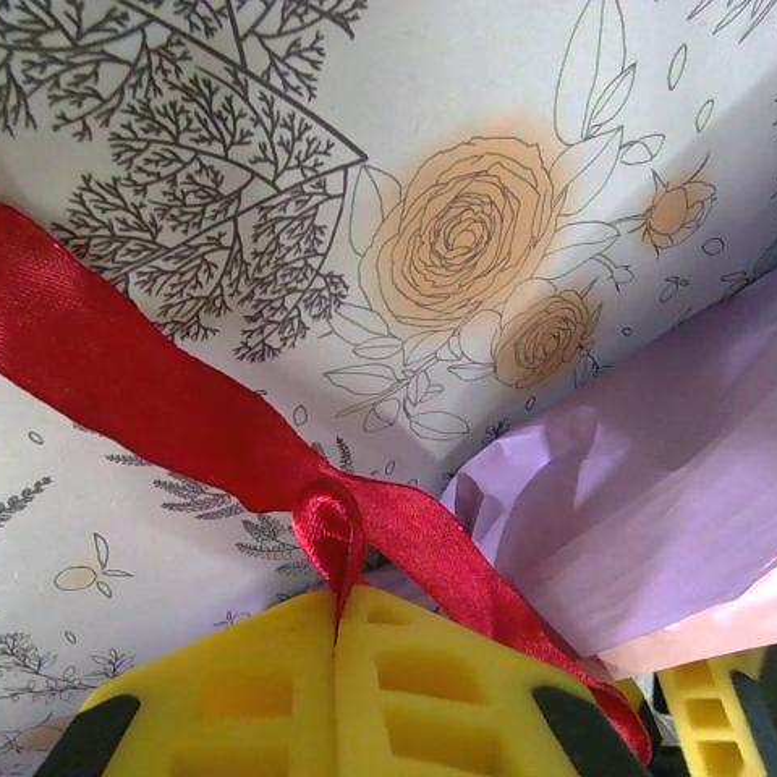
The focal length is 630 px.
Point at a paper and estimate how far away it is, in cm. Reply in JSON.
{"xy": [674, 486], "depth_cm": 11.7}
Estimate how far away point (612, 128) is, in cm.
11.5
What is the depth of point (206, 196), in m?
0.091
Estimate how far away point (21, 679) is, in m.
0.145
